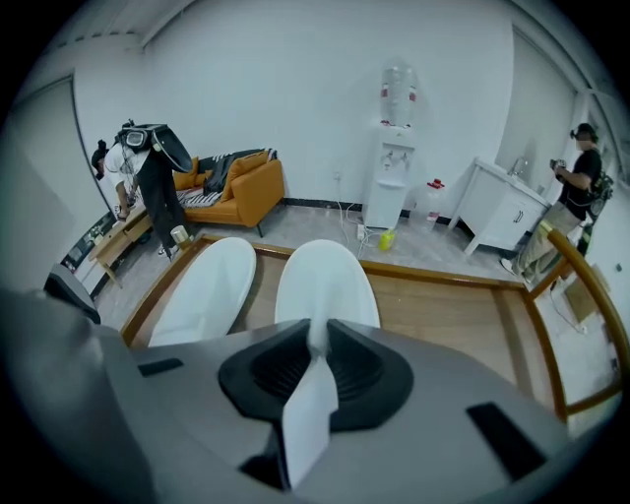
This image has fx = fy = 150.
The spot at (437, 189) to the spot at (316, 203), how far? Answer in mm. A straight line from the spot at (437, 189) to the spot at (316, 203) would be 1195 millimetres long.
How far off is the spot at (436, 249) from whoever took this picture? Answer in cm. In this image, the depth of the spot at (436, 249) is roughly 113.9 centimetres.
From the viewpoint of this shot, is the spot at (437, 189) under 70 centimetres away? no
